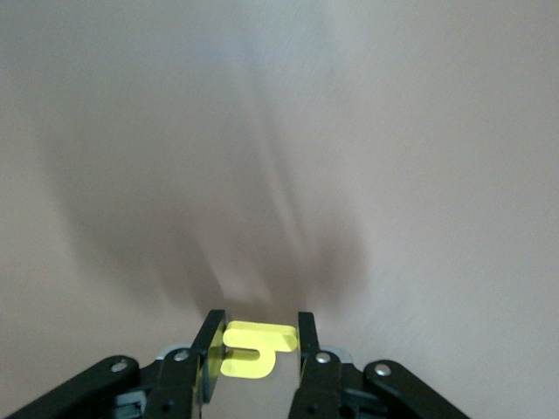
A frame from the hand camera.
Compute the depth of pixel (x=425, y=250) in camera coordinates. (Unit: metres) about 0.158 m
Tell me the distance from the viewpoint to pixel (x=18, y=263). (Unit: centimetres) about 16.9 cm
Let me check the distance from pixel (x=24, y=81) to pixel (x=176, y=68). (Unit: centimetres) about 7.4 cm
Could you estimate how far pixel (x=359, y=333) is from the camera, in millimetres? about 165 mm
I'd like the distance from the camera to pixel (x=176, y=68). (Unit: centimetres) about 15.5 cm
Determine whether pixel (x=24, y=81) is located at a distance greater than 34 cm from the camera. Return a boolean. false
